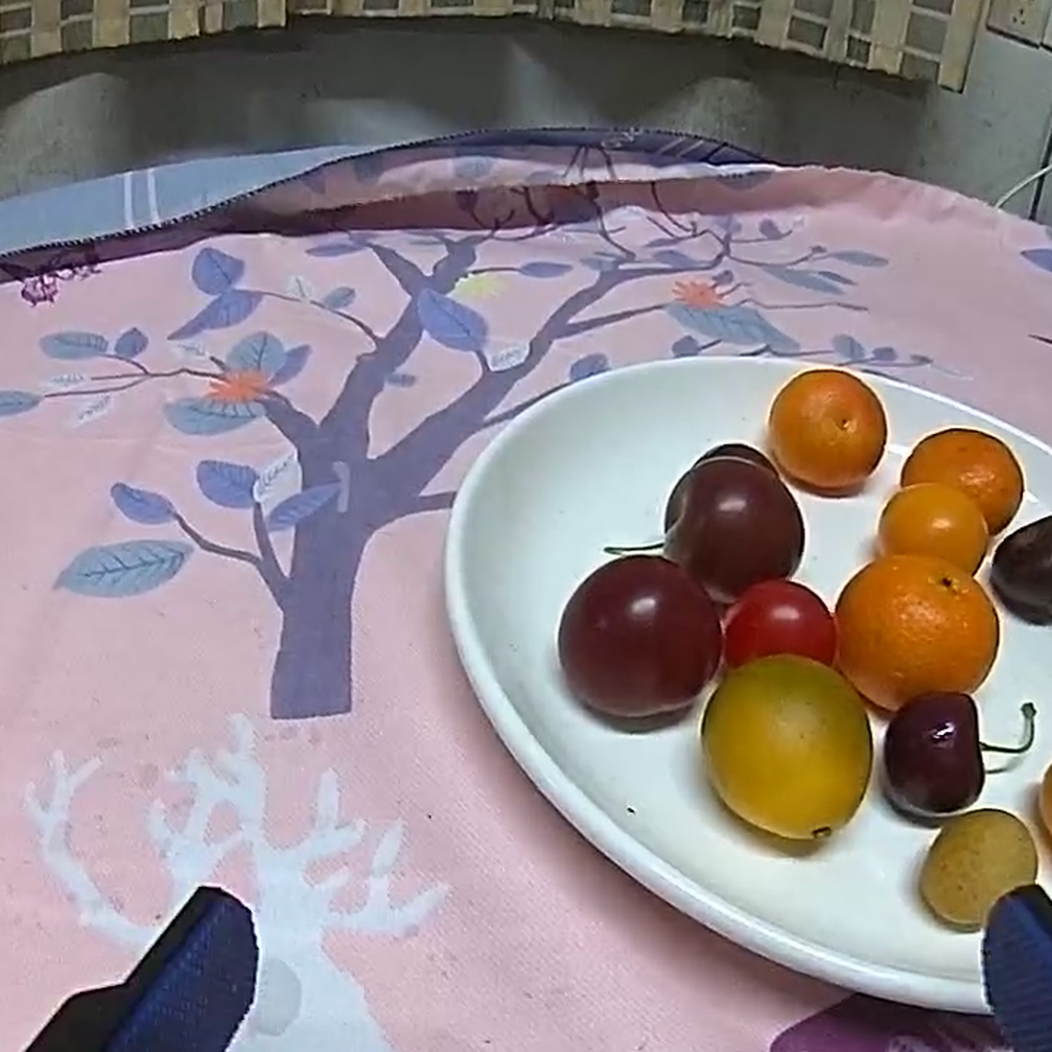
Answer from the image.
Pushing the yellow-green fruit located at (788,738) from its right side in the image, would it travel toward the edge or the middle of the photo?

the middle

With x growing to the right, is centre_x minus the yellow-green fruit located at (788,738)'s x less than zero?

yes

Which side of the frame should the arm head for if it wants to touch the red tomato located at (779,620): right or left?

right

